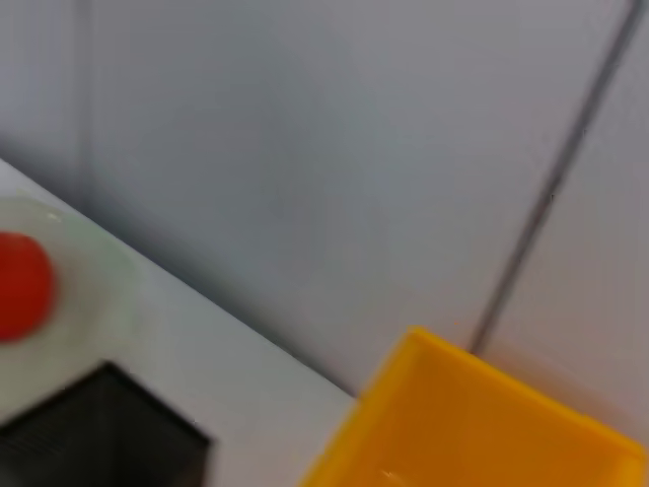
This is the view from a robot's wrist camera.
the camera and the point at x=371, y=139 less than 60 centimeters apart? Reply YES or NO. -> YES
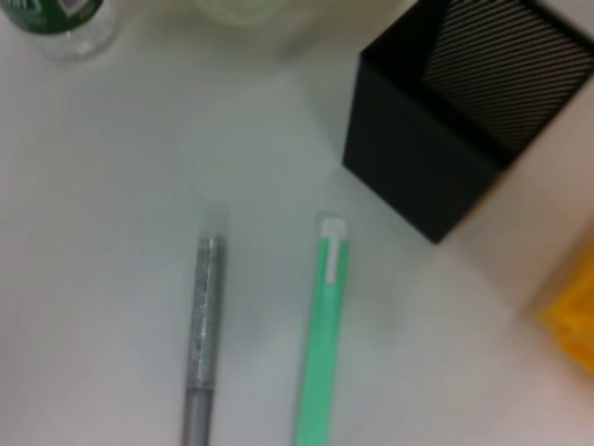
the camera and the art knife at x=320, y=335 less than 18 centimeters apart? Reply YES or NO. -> NO
